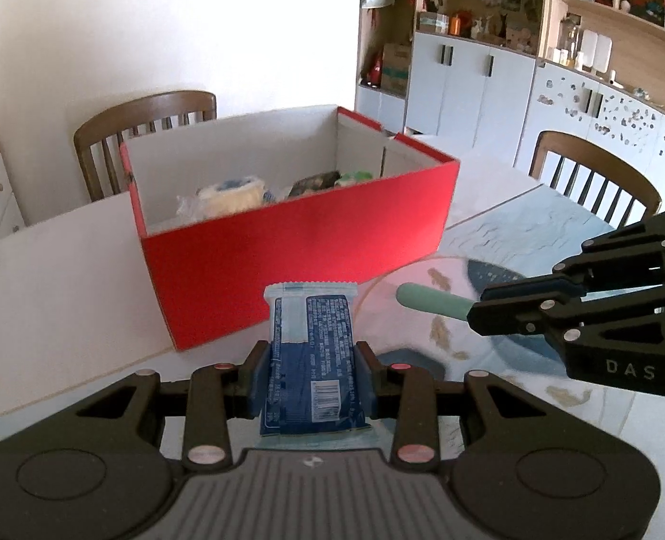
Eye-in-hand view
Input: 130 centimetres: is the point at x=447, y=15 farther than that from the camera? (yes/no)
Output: yes
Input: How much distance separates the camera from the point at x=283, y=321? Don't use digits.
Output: sixteen centimetres
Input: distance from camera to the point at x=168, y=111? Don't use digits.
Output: ninety centimetres
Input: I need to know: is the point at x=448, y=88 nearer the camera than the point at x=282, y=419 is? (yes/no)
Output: no
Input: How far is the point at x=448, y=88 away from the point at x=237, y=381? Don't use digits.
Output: two hundred sixty-three centimetres
